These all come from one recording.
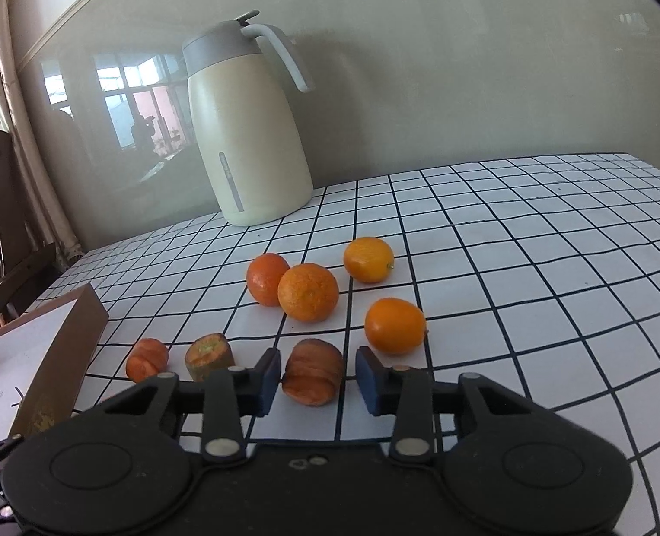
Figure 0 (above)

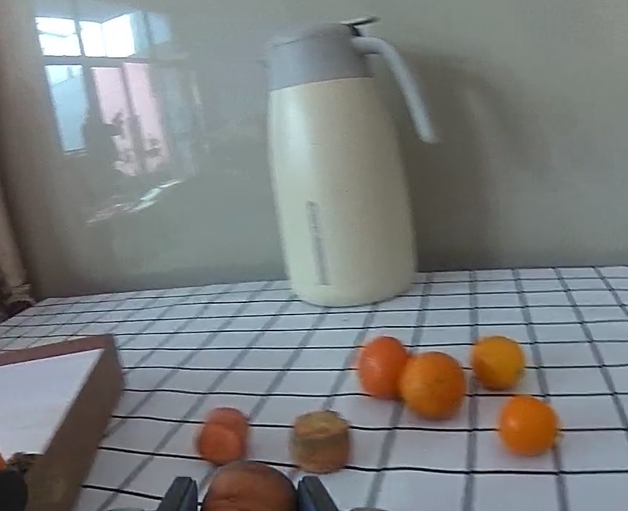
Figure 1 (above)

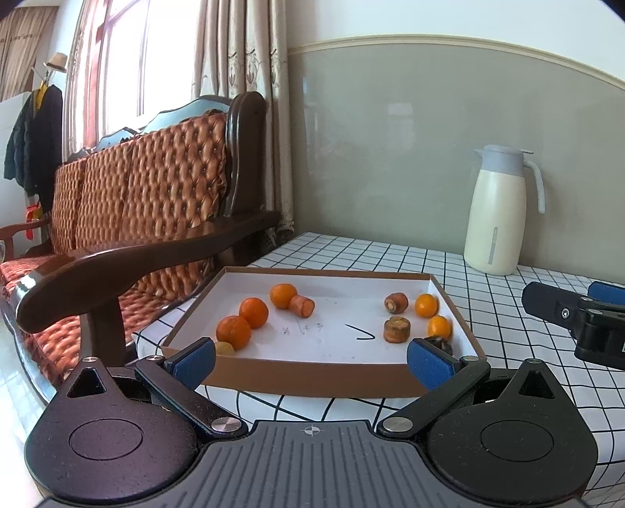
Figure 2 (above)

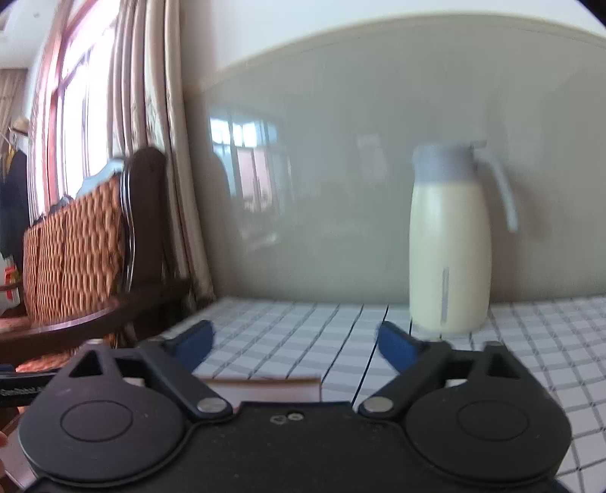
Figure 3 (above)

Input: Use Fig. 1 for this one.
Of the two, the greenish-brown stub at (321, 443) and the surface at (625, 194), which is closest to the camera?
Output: greenish-brown stub at (321, 443)
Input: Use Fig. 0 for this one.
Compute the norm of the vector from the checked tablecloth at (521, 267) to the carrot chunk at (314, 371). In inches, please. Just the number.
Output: 6.8
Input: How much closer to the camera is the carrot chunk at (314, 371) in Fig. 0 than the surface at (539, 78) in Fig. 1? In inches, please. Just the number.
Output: 16.4
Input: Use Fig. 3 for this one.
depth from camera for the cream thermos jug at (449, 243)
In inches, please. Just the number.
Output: 13.5
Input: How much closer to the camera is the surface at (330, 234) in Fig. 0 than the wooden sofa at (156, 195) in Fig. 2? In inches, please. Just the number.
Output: 17.5
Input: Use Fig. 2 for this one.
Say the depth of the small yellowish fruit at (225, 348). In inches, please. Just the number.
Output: 12.0
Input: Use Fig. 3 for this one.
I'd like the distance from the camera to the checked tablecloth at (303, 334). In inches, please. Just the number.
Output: 17.8
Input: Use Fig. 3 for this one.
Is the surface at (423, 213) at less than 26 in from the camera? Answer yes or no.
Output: Yes
